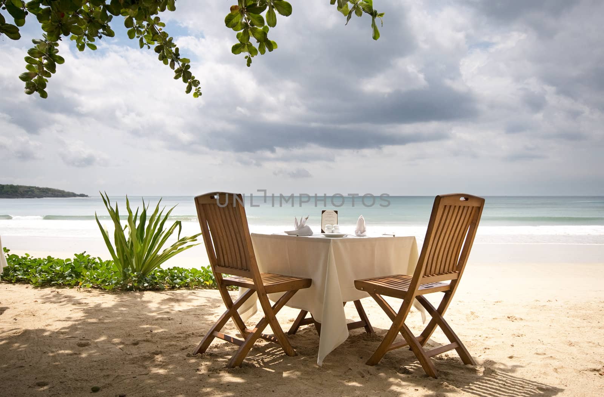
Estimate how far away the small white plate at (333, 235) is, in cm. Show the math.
Opposite edges: (321, 234), (348, 234)
True span ≈ 19.0 cm
Span in pixels = 348 - 321 = 27 px
Focal length ≈ 410 px
Distance = focal length × true span / span in pixels = 410 × 19.0 / 27 = 288.5 cm
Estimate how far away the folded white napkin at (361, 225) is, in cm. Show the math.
Opposite edges: (361, 215), (360, 236)
True span ≈ 15.9 cm
Span in pixels = √((361 - 360)² + (236 - 215)²) = 21 px
Distance = focal length × true span / span in pixels = 410 × 15.9 / 21 = 310.4 cm
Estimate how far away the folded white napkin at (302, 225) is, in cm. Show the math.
Opposite edges: (307, 216), (310, 235)
True span ≈ 14.1 cm
Span in pixels = √((310 - 307)² + (235 - 216)²) = 19 px
Distance = focal length × true span / span in pixels = 410 × 14.1 / 19 = 304.3 cm
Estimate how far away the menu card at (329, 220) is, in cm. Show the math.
Opposite edges: (324, 209), (324, 232)
True span ≈ 18.7 cm
Span in pixels = 232 - 209 = 23 px
Distance = focal length × true span / span in pixels = 410 × 18.7 / 23 = 333.3 cm
